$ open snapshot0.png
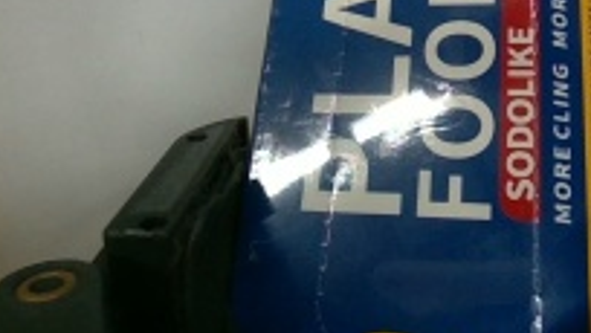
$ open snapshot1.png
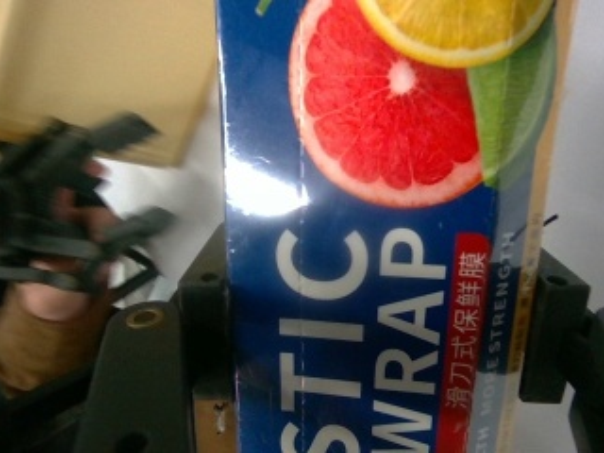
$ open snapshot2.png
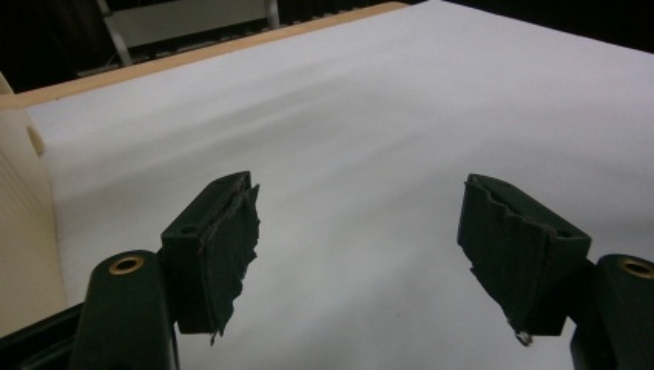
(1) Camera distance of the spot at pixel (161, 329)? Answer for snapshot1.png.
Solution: It's 6.9 centimetres away.
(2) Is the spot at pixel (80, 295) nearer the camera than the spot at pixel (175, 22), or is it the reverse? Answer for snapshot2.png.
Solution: Should be the spot at pixel (80, 295).
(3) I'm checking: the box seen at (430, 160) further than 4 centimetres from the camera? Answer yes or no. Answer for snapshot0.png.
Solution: yes
